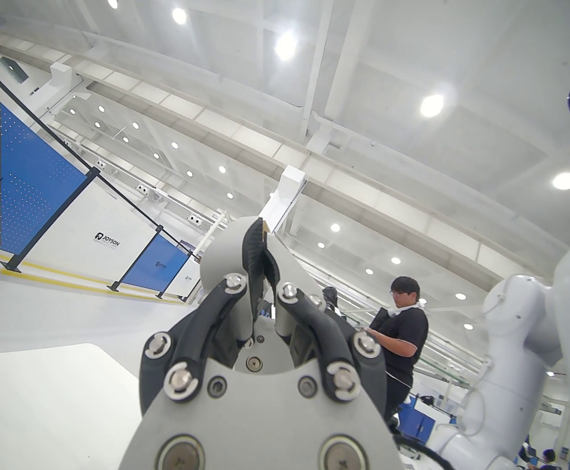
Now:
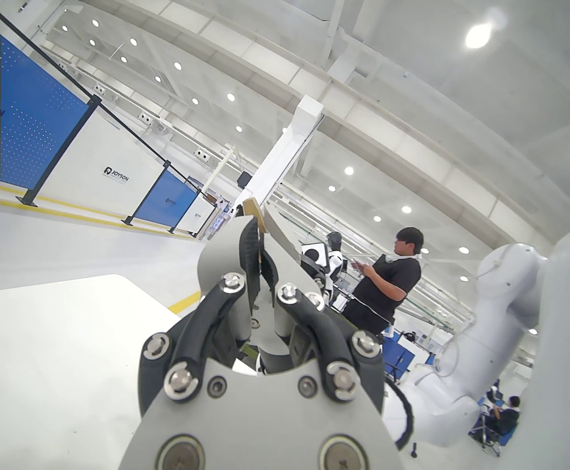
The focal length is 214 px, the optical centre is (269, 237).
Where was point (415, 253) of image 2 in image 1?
[416, 302]
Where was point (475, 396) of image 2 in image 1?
[510, 455]
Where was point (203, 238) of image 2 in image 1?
[193, 302]
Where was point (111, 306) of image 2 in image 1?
[79, 380]
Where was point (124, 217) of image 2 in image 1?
[111, 282]
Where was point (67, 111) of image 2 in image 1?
[65, 181]
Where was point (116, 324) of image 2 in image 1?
[82, 402]
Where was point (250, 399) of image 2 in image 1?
on the gripper
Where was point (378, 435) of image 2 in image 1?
on the gripper
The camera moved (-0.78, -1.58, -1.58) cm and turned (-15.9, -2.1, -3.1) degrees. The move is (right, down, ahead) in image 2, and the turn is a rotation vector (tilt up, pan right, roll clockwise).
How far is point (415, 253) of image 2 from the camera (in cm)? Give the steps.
Match in image 1: (416, 302)
Lens distortion: small
Corrected for the turn = (416, 302) rotated by (15.9, 2.1, 3.1) degrees = (418, 249)
Shift in y = 249 − 253 = -4 px, too small to triangulate
Estimated depth ≈ 155.1 cm
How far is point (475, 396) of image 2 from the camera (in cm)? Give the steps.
Match in image 1: (510, 455)
Lens distortion: too large to triangulate
Estimated depth ≈ 39.6 cm
